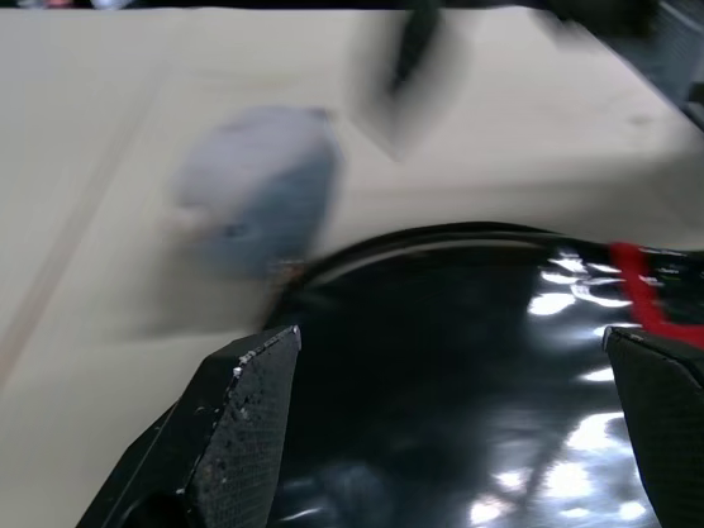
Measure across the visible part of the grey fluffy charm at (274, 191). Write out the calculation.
Real size ~ 6.6 cm
Endpoints: (176, 185), (330, 195)
Size in pixels = sqrt((330 - 176)**2 + (195 - 185)**2) = 154 px
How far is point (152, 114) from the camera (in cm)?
32.0
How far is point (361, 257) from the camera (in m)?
0.22
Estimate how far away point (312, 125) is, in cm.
22.2
